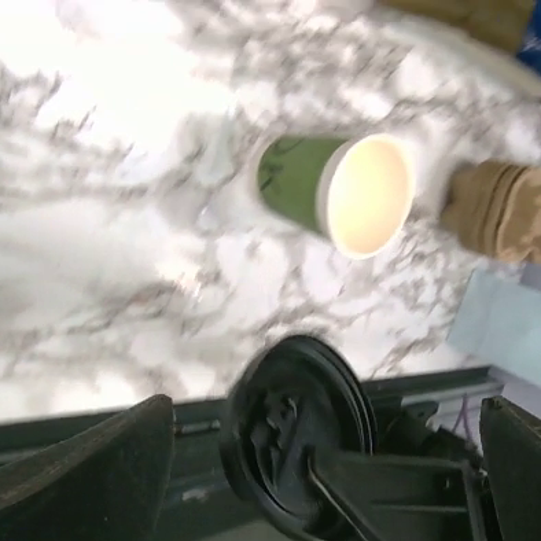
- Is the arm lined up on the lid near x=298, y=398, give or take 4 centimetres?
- no
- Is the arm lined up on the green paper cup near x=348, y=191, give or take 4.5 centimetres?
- no
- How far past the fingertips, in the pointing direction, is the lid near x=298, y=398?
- 5.1 centimetres in the pointing direction.
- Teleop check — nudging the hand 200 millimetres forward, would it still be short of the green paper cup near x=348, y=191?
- yes
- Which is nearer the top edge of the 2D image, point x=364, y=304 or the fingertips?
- Point x=364, y=304 is closer to the top edge than the fingertips.
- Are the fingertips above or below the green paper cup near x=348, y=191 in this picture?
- The fingertips appear below the green paper cup near x=348, y=191 in the picture.
